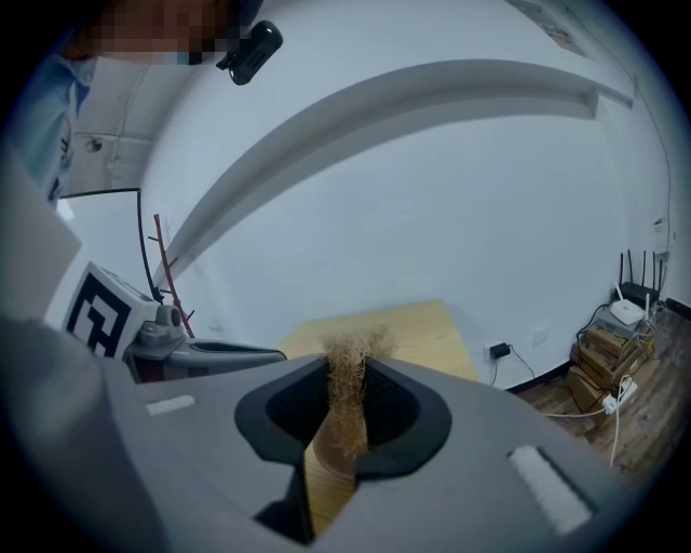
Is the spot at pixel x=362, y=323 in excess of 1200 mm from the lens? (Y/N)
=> N
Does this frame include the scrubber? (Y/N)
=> Y
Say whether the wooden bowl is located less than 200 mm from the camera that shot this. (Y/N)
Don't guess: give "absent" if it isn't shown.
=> absent
